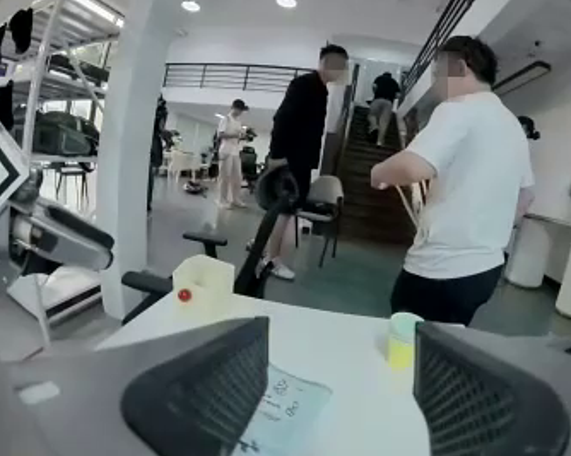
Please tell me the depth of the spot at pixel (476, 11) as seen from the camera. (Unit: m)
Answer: 1.456 metres
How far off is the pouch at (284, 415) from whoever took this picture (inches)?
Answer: 12.8 inches
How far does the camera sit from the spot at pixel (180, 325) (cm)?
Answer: 56.3 centimetres
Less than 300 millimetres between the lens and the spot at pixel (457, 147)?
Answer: No
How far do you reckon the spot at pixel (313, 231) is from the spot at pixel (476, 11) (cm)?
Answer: 304.3 centimetres
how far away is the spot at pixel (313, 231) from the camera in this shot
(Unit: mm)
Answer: 3234 millimetres
